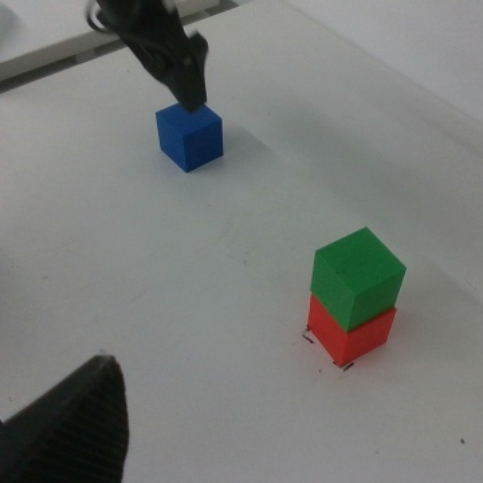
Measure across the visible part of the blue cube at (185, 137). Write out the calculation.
True span ≈ 6.6 cm
Endpoints: (160, 140), (221, 133)
Span in pixels = √((221 - 160)² + (140 - 133)²) = 61 px
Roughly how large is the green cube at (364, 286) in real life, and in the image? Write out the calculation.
True span ≈ 6.8 cm
Endpoints: (329, 244), (384, 310)
Span in pixels = √((384 - 329)² + (310 - 244)²) = 86 px
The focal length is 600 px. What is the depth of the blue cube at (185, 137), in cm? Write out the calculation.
Distance from the camera = focal length × true span / span in pixels = 600 × 6.6 / 61 = 64.9 cm
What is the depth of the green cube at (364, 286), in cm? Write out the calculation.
Distance from the camera = focal length × true span / span in pixels = 600 × 6.8 / 86 = 47.4 cm
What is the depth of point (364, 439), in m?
0.466
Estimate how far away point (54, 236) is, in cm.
58.1
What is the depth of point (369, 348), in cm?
51.3
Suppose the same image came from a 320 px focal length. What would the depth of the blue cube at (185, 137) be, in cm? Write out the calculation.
Distance from the camera = focal length × true span / span in pixels = 320 × 6.6 / 61 = 34.6 cm
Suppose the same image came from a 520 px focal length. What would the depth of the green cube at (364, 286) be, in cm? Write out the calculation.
Distance from the camera = focal length × true span / span in pixels = 520 × 6.8 / 86 = 41.1 cm
